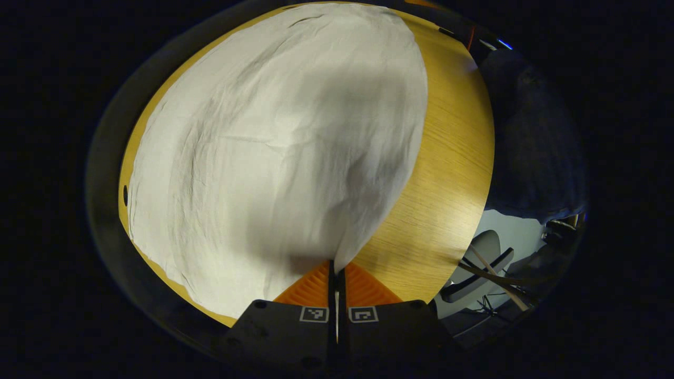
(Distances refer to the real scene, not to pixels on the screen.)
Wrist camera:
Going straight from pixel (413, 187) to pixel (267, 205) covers 13 cm.
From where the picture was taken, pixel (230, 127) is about 13 cm away.
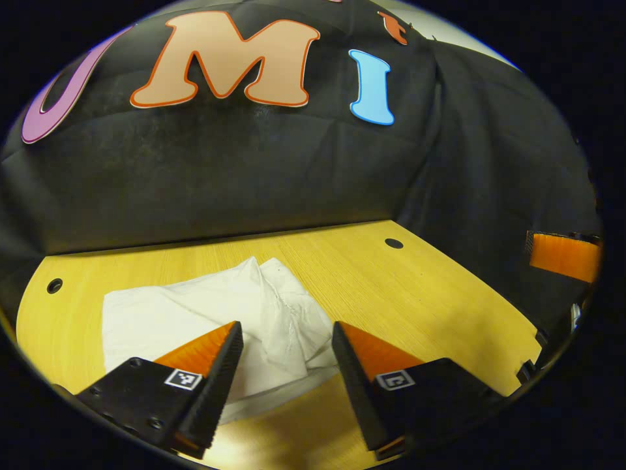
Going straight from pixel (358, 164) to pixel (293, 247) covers 26 cm.
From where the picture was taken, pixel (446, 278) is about 36 cm away.
